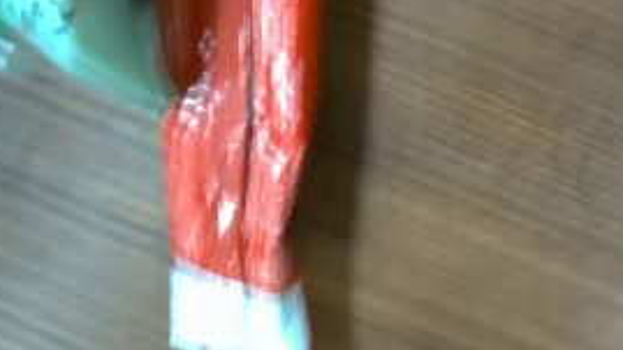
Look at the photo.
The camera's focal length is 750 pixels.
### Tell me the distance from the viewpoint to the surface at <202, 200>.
Somewhere near 13.1 cm.

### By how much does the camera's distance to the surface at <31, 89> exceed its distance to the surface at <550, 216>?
That's about 2.2 cm.

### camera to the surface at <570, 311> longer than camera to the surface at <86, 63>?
Yes.

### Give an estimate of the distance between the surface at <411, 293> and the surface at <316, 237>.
About 2.1 cm, straight-line.

